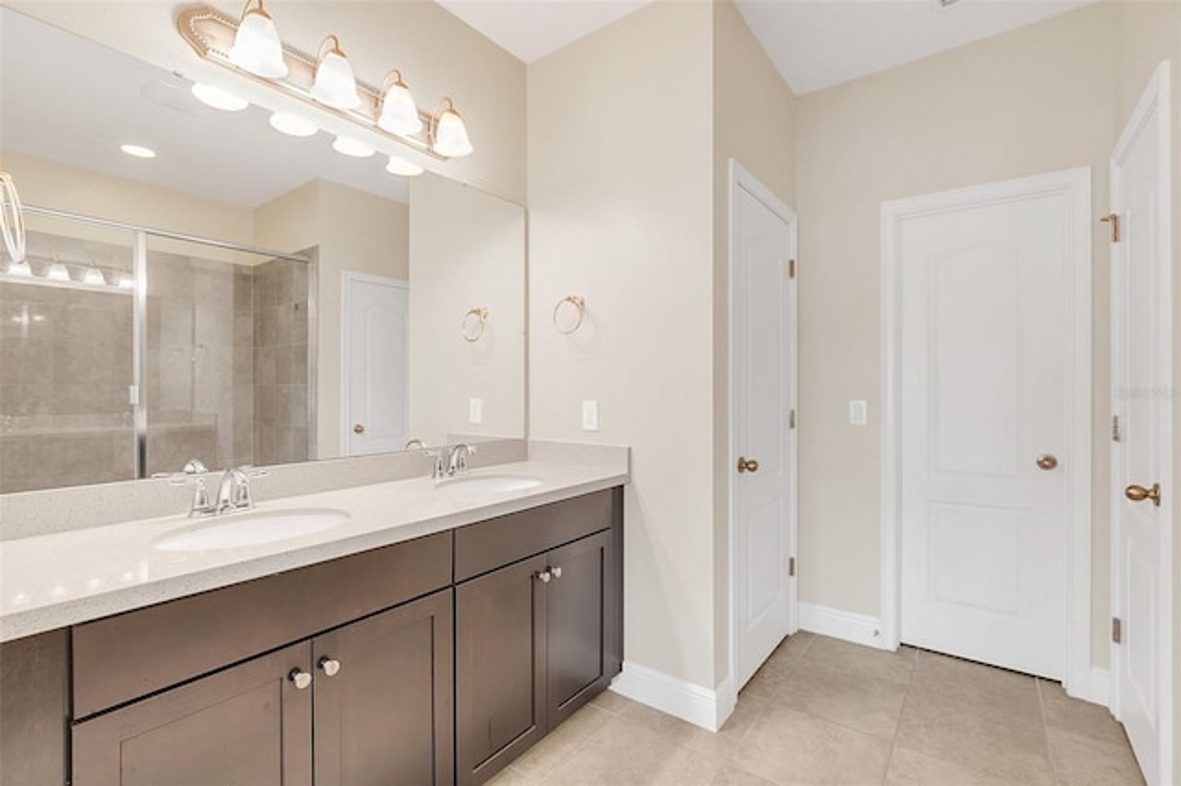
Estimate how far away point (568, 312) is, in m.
2.32
